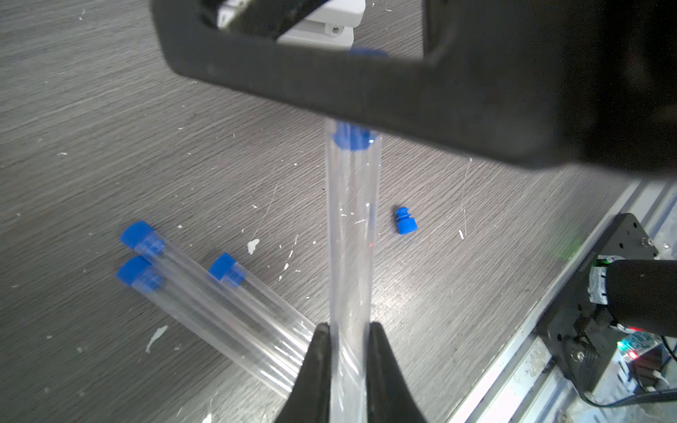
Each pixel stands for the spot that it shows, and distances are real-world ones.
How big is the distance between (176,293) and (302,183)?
110mm

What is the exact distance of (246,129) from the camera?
0.19 metres

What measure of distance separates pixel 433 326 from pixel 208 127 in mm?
237

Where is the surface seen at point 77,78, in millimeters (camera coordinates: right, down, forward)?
(-181, -81, 160)

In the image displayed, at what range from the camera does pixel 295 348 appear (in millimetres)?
168

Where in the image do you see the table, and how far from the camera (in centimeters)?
(109, 109), 16.4 centimeters

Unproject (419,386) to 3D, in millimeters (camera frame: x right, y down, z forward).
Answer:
(62, 135, 188)

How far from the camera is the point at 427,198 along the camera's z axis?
22.5 cm

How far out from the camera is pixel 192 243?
0.16 m

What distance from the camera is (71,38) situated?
165 millimetres

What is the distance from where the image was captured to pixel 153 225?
159 millimetres

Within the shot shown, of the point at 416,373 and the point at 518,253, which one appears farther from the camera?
the point at 518,253

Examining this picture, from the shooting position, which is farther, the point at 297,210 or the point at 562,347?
the point at 562,347

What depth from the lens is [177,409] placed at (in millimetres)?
144

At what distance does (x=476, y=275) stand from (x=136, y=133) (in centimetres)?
29.9

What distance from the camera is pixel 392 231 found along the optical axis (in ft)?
0.68

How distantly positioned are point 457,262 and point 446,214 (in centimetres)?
4.3
